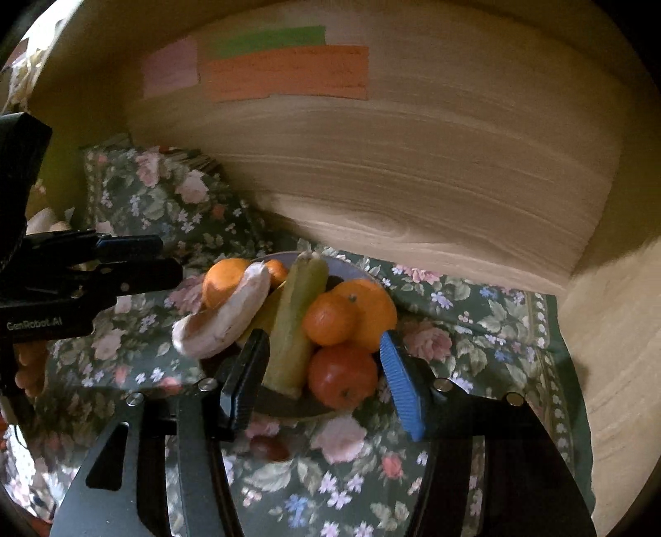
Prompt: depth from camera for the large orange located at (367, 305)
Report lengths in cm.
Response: 19.5 cm

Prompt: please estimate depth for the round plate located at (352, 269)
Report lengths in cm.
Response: 28.7 cm

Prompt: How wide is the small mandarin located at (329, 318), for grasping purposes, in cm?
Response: 3.5 cm

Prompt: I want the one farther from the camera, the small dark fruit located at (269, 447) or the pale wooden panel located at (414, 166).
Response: the pale wooden panel

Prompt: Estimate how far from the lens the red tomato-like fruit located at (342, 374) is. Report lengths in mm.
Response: 157 mm

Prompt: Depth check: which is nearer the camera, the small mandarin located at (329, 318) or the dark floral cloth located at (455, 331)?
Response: the small mandarin

